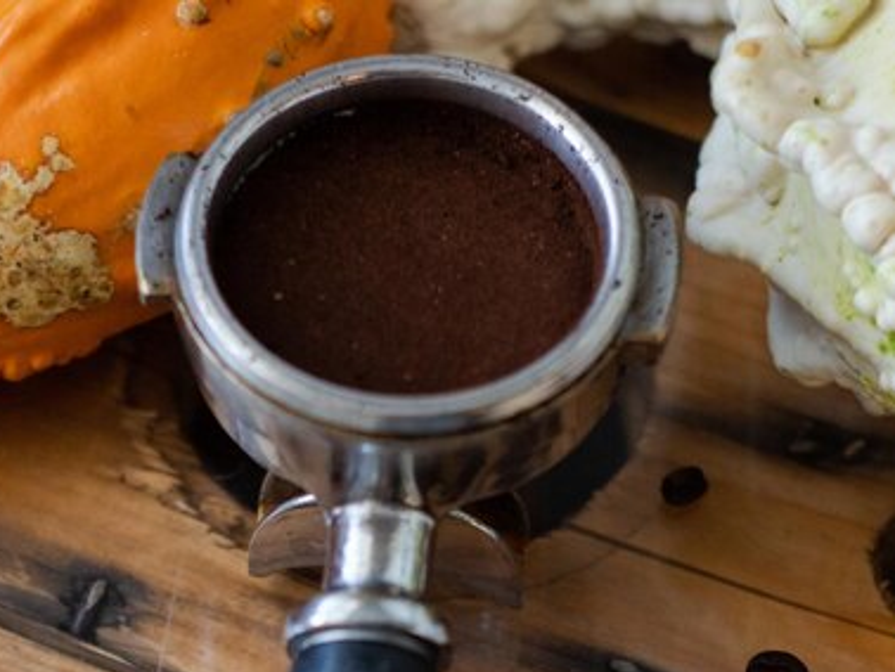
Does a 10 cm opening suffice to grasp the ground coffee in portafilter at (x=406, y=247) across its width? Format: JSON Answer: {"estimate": true}
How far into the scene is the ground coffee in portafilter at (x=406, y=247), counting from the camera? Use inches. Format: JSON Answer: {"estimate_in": 17.7}
